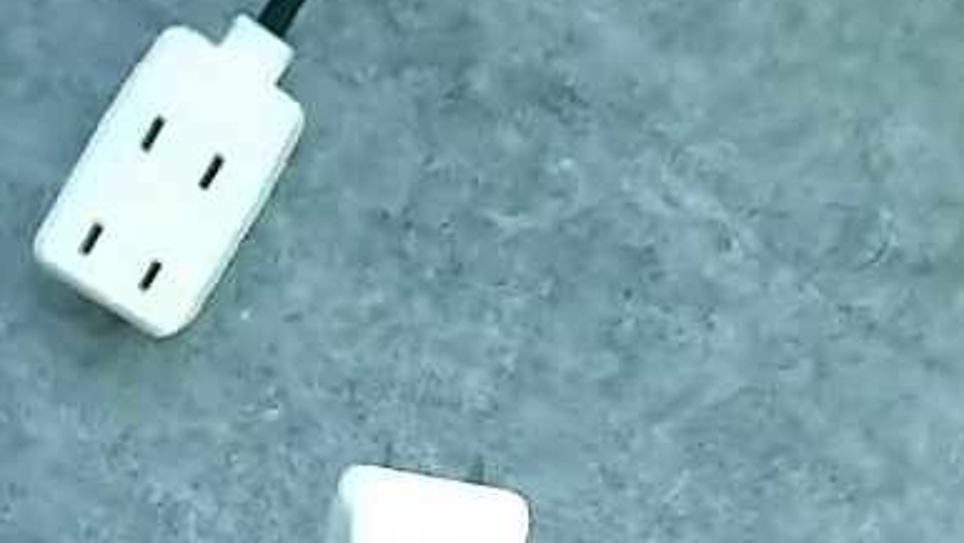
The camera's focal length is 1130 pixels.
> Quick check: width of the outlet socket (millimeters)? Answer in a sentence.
The physical width of the outlet socket comes out to 31 millimetres.
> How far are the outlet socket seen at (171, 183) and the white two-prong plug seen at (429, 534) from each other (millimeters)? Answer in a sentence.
In the real scene, the outlet socket and the white two-prong plug are separated by 102 millimetres, point to point.
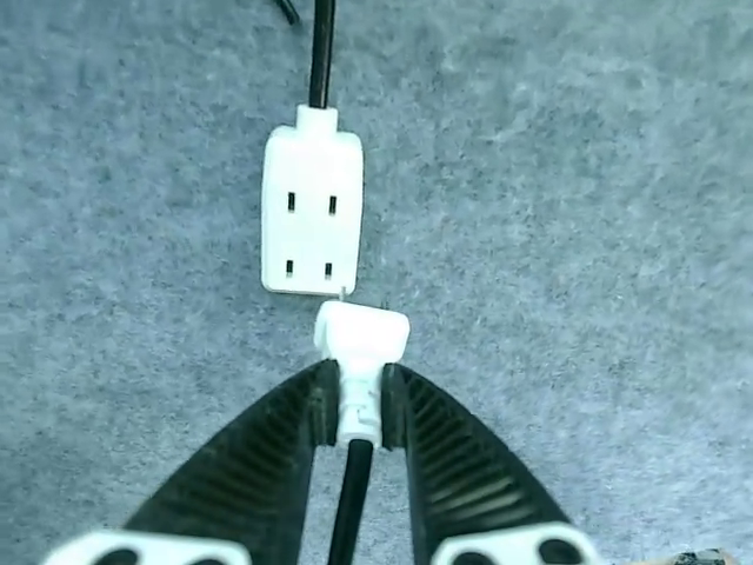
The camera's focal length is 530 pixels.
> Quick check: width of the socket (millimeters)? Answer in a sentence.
The physical width of the socket comes out to 30 millimetres.
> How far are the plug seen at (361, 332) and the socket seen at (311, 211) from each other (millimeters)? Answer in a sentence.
In the real scene, the plug and the socket are separated by 43 millimetres, point to point.
